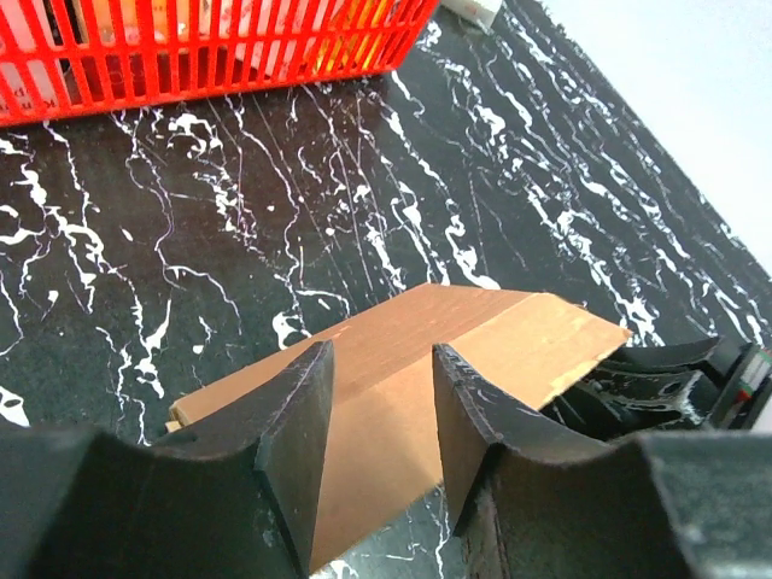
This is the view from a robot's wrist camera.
Question: Want the red basket at [85, 57] closer to the image centre? Push it from which side, left or right?
Answer: Left.

Question: If the hand sits mid-frame, which side of it, left or right, has less room to spare because of the red basket at [85, 57]?
Answer: Left.

